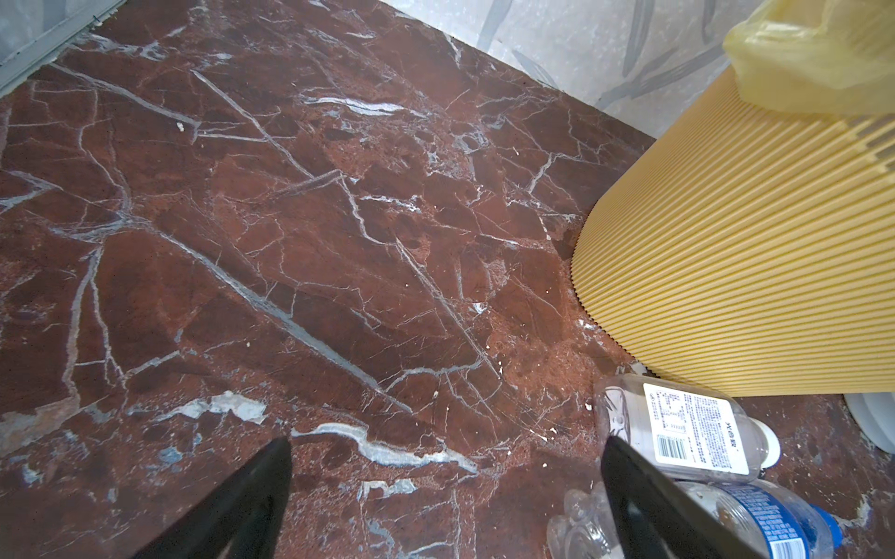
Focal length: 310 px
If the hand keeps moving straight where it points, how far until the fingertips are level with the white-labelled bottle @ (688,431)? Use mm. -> 105 mm
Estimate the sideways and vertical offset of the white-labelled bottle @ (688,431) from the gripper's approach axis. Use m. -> 0.192 m to the right and 0.122 m down
